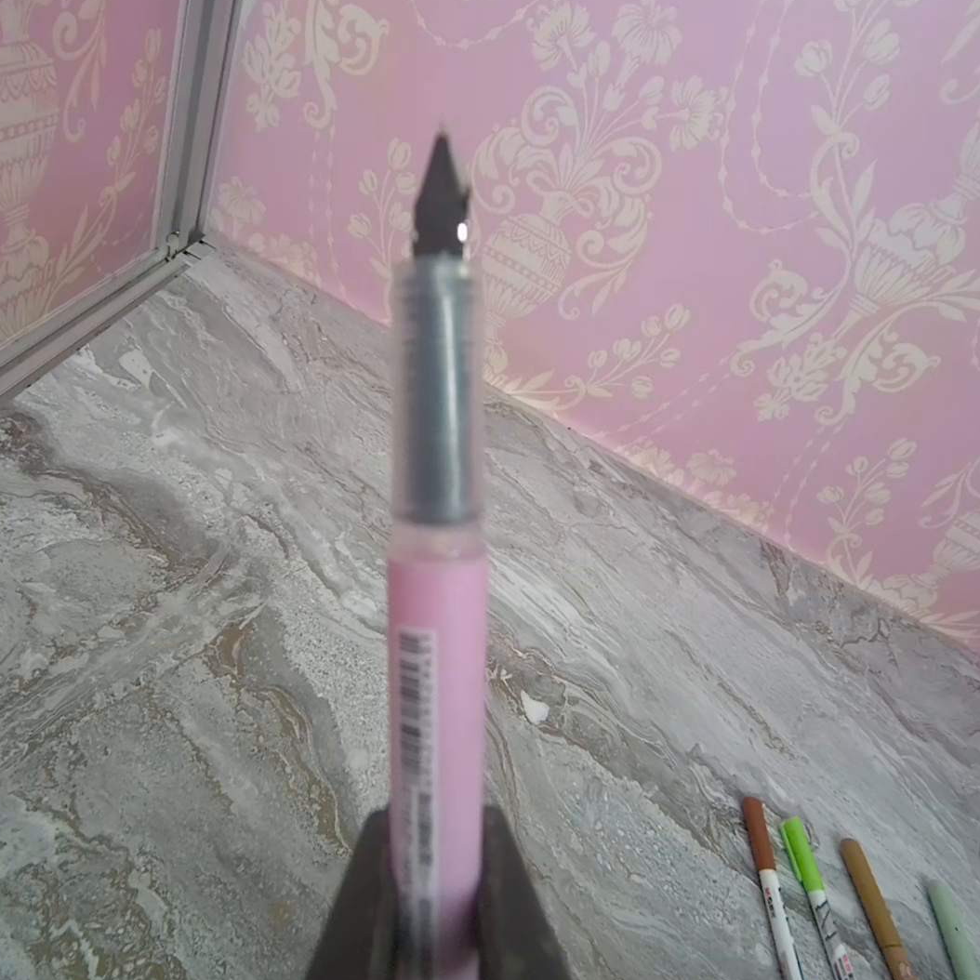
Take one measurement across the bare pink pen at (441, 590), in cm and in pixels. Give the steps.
True span ≈ 1.1 cm
Opposite edges: (388, 590), (486, 590)
Span in pixels = 486 - 388 = 98 px
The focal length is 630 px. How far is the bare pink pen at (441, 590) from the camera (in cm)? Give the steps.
Depth = focal length · true span / span in pixels = 630 · 1.1 / 98 = 7.1 cm
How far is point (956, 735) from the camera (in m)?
0.59
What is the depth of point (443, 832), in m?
0.07
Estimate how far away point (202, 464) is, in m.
0.42
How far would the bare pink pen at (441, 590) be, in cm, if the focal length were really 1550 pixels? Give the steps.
Depth = focal length · true span / span in pixels = 1550 · 1.1 / 98 = 17.4 cm
